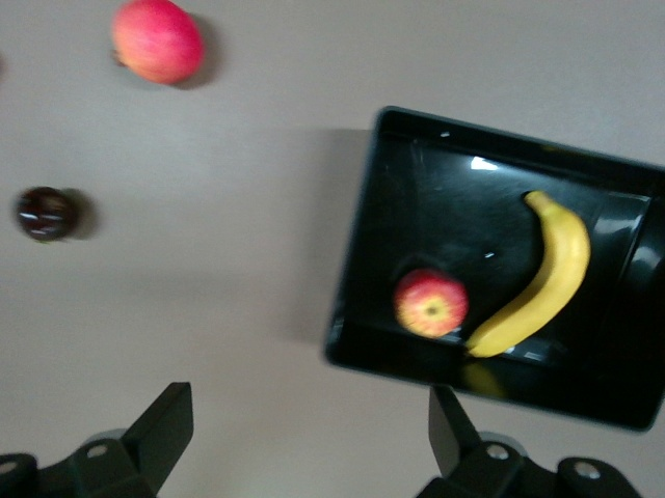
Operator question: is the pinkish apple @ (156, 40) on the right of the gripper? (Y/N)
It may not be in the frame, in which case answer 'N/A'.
N
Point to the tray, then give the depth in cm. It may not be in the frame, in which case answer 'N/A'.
(448, 187), 44 cm
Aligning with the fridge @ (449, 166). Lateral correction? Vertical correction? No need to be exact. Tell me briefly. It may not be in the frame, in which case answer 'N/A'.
N/A
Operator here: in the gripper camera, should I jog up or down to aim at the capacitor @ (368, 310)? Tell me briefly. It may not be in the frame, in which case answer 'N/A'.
N/A
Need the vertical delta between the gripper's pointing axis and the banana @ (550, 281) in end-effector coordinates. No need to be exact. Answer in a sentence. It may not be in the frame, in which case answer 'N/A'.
The up/down offset of the banana @ (550, 281) from the tool axis, in the tool frame, is 1 cm up.
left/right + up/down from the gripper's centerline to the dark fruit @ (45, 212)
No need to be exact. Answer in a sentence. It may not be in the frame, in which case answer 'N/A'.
Aligning the claw with the dark fruit @ (45, 212) in the end effector's frame takes 30 cm to the left and 8 cm up.
